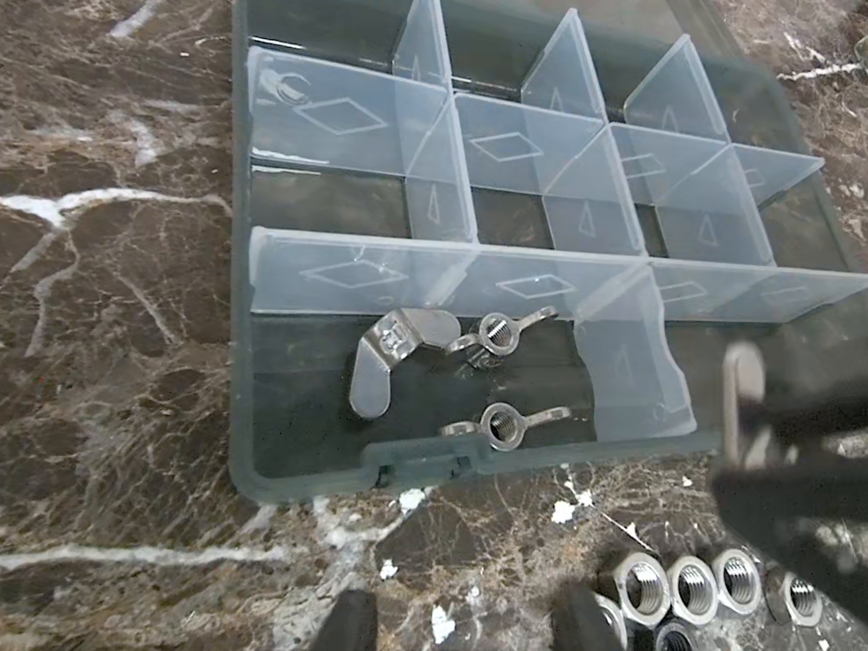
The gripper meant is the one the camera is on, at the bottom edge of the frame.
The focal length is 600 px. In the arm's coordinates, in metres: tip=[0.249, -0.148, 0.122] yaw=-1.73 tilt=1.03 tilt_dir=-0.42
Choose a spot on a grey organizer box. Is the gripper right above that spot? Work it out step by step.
Grey organizer box: pixel (332, 119)
Going straight down, the gripper lands at: (312, 638)
Error right in the picture ≈ -0.018 m, ignoring height (the point only appears right of the landing spot because of the viewpoint)
Error up in the picture ≈ 0.164 m
Picture right, in the arm's axes = (cos(yaw), sin(yaw)) = (cos(-1.73), sin(-1.73)) = (-0.159, -0.987)
Picture up, in the arm's axes = (-sin(yaw), cos(yaw)) = (0.987, -0.159)
Move = error right · picture right + error up · picture up = -0.018 · (-0.159, -0.987) + 0.164 · (0.987, -0.159) = (0.165, -0.008) m
Target = tip + move = (0.249, -0.148) + (0.165, -0.008) = (0.414, -0.156) m
Distance to move = √(0.165² + (-0.008)²) = 0.165 m
Lined up (within 0.02 m)? 0.165 ≥ 0.02, so no
